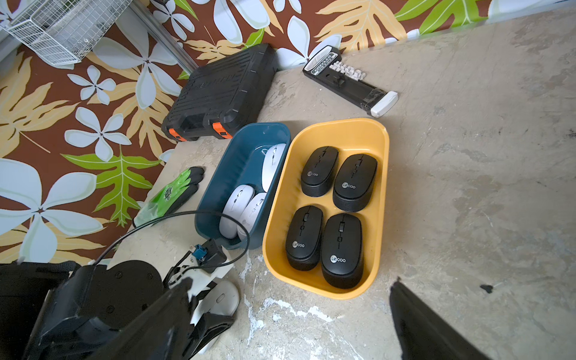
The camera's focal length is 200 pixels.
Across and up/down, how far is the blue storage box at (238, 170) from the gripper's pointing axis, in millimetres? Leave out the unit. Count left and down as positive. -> [+117, +111]
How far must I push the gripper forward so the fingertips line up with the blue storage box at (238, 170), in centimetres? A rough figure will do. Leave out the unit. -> 38
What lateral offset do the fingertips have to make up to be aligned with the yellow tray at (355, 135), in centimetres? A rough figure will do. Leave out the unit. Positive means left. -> -12
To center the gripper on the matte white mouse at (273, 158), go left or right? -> left
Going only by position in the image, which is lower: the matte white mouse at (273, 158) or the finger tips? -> the finger tips
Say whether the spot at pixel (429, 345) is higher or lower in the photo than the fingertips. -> lower
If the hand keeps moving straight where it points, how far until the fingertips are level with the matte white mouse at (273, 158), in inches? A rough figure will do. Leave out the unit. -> 14
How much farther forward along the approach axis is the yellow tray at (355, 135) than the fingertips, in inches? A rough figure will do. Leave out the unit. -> 11
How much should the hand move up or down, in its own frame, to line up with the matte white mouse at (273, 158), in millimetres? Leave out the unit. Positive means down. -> +68
